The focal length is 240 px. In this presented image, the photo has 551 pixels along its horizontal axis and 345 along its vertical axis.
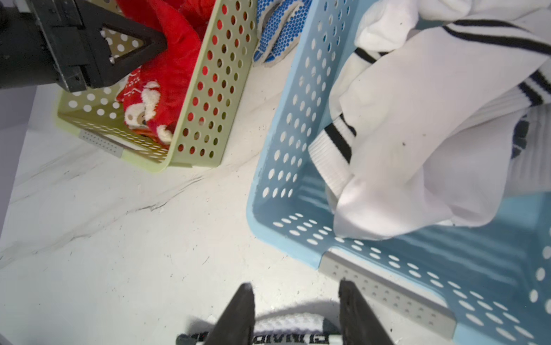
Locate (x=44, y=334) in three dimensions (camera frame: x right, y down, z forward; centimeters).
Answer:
(-35.9, 23.5, 41.4)

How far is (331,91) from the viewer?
0.220 meters

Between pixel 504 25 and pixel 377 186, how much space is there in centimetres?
12.8

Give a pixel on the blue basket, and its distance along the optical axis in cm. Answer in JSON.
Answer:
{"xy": [509, 283], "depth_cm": 17.5}

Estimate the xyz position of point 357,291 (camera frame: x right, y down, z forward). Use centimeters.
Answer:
(3.0, 4.0, 8.6)

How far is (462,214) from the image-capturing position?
5.88 inches

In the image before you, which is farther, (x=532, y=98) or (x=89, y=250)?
(x=89, y=250)

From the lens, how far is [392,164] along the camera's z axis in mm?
155

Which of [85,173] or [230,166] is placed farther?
[85,173]

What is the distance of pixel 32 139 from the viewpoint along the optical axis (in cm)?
49.6

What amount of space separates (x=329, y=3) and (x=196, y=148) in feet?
0.584

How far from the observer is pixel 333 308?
0.762 ft

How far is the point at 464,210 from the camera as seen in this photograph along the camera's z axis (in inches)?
5.88

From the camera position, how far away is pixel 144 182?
35.4 centimetres

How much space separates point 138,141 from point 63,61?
0.388 feet

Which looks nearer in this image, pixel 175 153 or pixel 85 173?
pixel 175 153

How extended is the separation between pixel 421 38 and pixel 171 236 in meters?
0.335

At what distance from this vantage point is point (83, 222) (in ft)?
1.324
